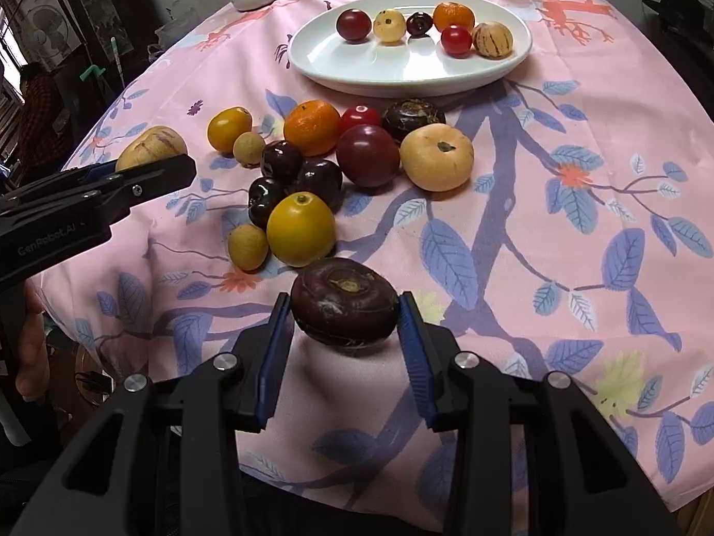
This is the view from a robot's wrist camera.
The dark fruit at [344, 304] to the pale round fruit at [247, 241], how far? Use cm. -> 9.6 centimetres
Is the dark fruit at [344, 304] more than 2 centimetres wide, edge to edge? Answer yes or no. -> Yes
From where this photo was taken, how far away is the dark fruit at [344, 304]? Use cm. -> It's roughly 10.6 centimetres from the lens.
